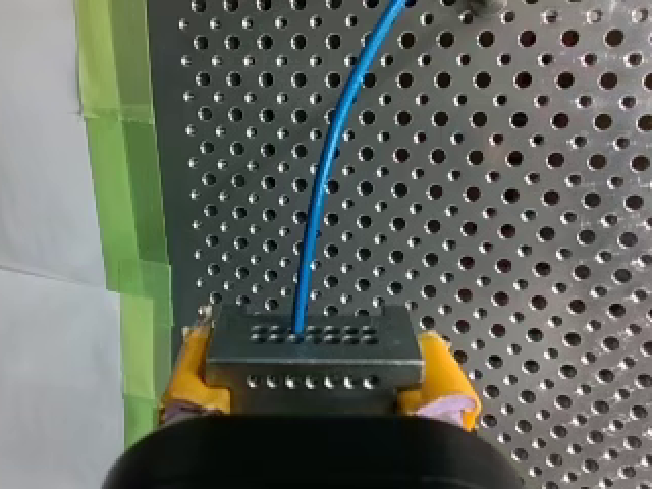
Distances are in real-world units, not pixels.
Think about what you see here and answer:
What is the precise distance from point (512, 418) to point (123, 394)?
276 mm

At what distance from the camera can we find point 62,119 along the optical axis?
400 mm

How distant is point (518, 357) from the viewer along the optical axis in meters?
0.362

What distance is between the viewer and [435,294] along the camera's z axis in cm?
36.7

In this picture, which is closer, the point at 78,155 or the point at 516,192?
the point at 516,192

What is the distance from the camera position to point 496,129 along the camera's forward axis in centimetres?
33.1

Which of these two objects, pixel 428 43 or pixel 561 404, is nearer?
pixel 428 43

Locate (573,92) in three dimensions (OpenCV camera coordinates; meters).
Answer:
(0.124, -0.076, 0.316)

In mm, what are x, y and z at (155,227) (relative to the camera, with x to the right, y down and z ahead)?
(-113, -11, 404)

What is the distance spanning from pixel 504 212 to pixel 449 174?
0.037 meters

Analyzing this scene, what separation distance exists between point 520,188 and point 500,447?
16.2 cm

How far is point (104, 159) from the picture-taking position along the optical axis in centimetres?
39.9

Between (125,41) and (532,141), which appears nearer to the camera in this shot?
(532,141)

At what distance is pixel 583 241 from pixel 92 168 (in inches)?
12.00

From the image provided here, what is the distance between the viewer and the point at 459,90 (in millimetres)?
330

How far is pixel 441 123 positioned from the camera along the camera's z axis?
340mm

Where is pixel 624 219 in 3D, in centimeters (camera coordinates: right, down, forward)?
(15.5, -1.3, 32.7)

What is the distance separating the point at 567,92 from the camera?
317 millimetres

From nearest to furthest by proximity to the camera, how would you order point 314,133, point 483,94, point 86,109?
point 483,94, point 314,133, point 86,109

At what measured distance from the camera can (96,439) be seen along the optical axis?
477mm

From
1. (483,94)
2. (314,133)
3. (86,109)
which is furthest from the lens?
(86,109)

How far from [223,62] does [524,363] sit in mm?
250

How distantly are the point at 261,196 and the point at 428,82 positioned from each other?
0.119m
